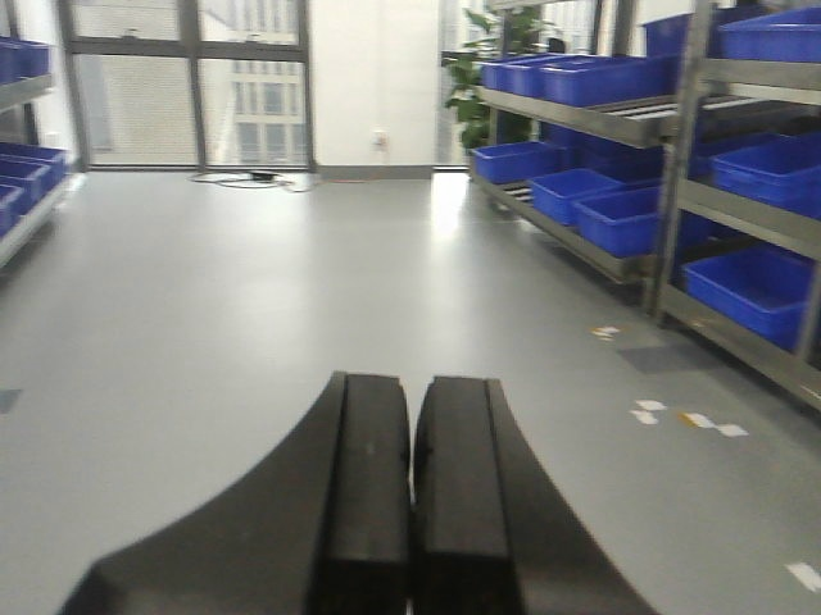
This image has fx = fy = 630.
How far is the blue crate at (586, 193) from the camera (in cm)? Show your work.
True size ≈ 44.4 cm
Opposite edges: (533, 205), (623, 186)
Apparent size = √((623 - 533)² + (205 - 186)²) = 92 px
Distance = focal length · true size / apparent size = 630 · 44.4 / 92 = 304.0 cm
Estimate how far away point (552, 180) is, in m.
3.36
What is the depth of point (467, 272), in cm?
268.4
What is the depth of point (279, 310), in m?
2.24
